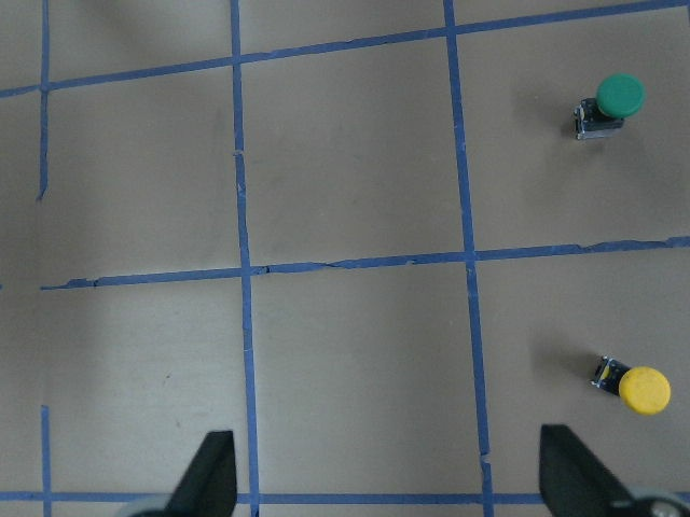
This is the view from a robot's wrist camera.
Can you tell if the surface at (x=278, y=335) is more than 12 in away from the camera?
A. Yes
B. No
A
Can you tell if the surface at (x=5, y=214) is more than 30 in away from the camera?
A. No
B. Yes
A
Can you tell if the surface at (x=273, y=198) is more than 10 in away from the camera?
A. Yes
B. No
A
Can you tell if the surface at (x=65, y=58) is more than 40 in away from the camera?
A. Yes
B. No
B
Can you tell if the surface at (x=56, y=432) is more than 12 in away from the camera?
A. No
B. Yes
B
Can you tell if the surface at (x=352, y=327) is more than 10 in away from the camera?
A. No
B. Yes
B
